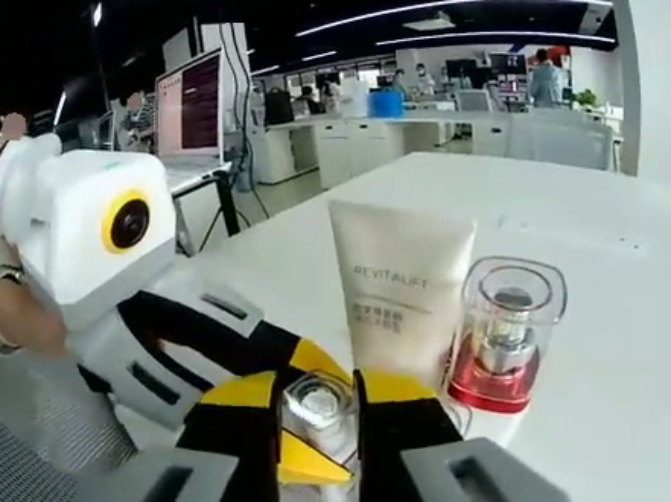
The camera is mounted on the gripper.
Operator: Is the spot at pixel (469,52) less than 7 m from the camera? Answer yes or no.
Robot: yes
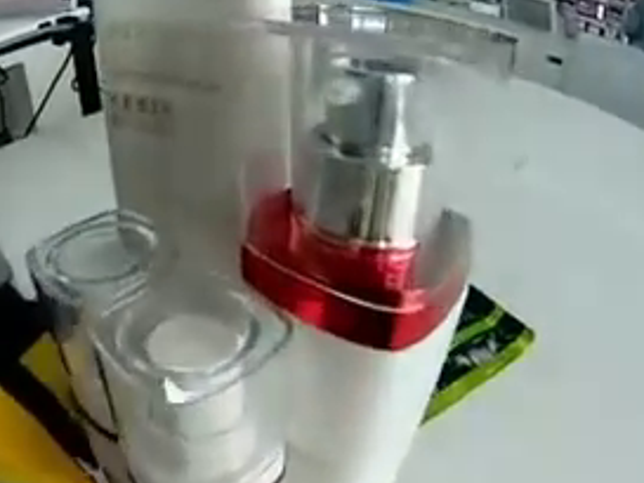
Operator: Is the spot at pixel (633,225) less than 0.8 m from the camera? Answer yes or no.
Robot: yes
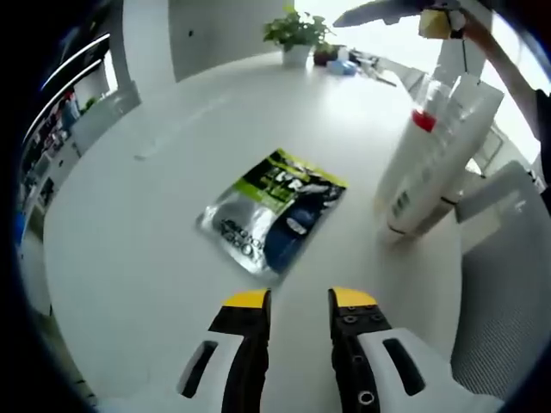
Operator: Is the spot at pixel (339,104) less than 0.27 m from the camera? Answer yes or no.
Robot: no
